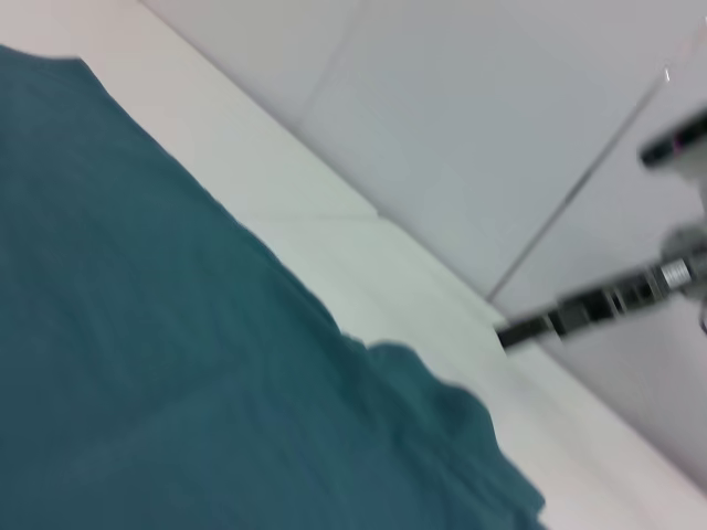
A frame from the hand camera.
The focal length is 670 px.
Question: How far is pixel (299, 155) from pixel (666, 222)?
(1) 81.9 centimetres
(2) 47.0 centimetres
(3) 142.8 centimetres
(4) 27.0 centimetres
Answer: 2

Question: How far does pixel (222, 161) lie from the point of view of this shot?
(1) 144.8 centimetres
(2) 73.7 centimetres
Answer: 2

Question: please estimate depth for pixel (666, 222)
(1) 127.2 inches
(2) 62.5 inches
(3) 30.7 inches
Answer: 3

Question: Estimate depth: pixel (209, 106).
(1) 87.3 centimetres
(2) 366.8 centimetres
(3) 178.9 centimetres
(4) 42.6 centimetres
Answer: 1

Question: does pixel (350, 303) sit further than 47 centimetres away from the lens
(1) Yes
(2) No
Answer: 1

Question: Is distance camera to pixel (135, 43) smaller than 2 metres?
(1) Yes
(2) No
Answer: 1

